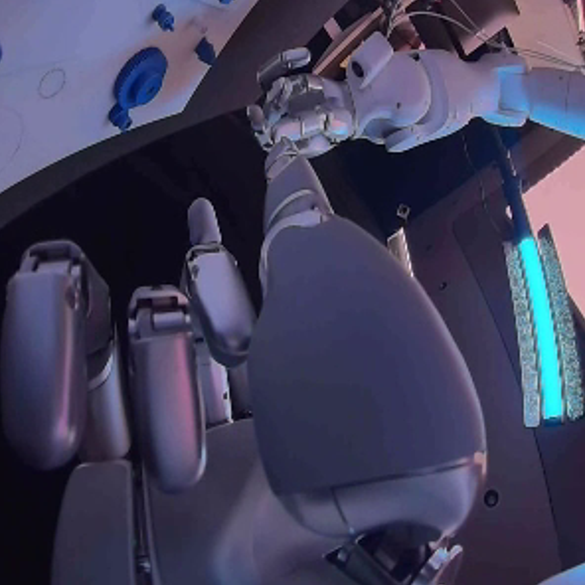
Estimate the camera's range to the point at 382,198. I need it in metres. Return JSON. Answer: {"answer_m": 2.65}
What's the camera depth reading for the point at 121,76? I need it in metres. Return JSON. Answer: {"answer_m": 0.18}
Estimate the camera's range to the point at 416,212. I need it in metres. Return JSON. Answer: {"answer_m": 2.67}
